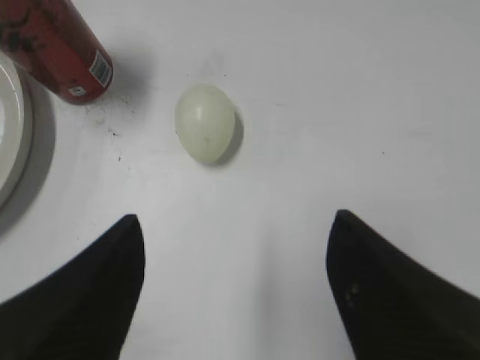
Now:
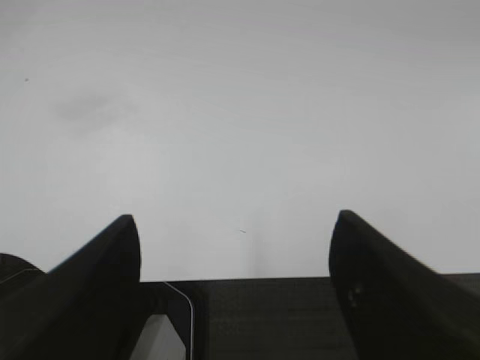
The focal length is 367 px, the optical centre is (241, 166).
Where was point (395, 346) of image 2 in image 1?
on the gripper
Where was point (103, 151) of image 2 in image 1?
out of view
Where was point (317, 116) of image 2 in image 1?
out of view
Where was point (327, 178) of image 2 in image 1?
out of view
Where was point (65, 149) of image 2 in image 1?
out of view
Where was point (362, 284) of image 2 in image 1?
on the gripper
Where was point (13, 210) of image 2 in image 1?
out of view
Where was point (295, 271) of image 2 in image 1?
out of view
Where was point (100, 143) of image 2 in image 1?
out of view
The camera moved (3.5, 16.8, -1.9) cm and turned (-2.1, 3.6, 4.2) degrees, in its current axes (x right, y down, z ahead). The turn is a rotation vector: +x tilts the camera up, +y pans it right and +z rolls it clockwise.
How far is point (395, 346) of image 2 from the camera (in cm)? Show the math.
In image 1: it moves with the camera, so can't triangulate
Depth ≈ 8.1 cm
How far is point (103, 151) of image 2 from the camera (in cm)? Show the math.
In image 1: out of view, so can't triangulate
Depth ≈ 29.5 cm
